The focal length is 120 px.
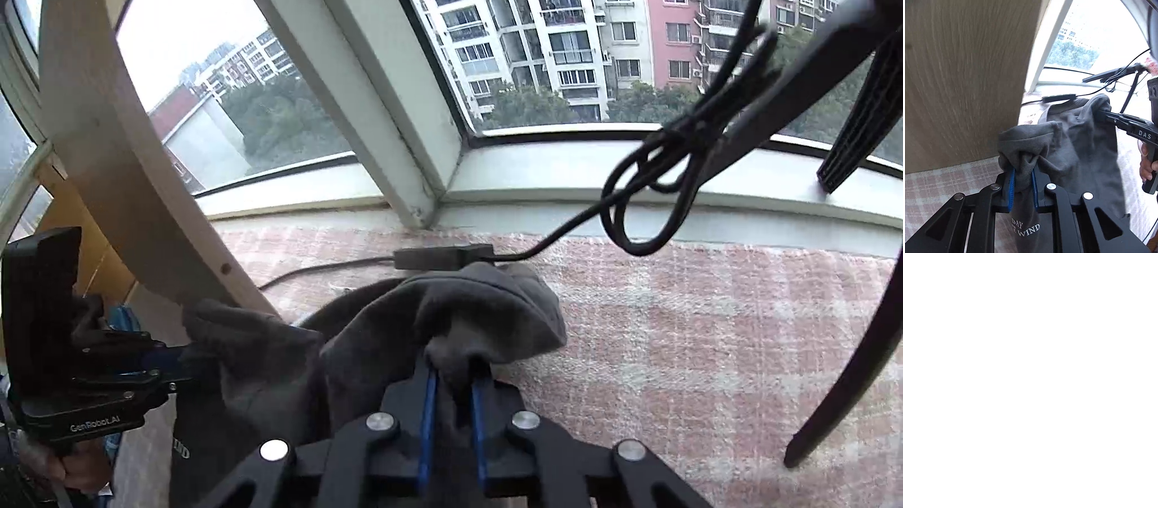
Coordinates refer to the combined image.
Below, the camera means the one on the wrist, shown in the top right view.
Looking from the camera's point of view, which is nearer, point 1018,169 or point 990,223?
point 990,223

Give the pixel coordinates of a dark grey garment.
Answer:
(1074, 152)

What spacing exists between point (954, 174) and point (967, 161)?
0.031 m

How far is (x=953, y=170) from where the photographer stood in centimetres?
14.1

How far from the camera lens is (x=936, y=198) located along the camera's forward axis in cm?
10.9

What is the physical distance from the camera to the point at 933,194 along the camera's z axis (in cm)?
10.9

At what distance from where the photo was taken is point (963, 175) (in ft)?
0.468

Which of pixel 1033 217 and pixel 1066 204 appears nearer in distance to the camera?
pixel 1066 204

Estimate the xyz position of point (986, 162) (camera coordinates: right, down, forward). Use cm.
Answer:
(-6.7, 5.3, 16.4)

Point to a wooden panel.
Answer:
(947, 77)

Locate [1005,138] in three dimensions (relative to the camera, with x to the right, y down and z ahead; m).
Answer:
(-0.025, 0.011, 0.110)

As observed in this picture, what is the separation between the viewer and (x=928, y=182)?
0.115m

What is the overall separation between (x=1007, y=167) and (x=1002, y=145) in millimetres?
21

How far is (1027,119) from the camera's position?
0.218 metres

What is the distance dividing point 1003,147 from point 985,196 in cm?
5.1

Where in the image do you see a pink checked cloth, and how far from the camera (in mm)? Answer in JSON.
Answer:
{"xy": [928, 185], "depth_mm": 113}

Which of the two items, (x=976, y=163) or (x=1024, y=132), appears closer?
(x=1024, y=132)

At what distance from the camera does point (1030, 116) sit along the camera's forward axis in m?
0.224

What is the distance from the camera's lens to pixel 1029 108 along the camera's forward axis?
234 millimetres

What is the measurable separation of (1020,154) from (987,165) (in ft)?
0.276
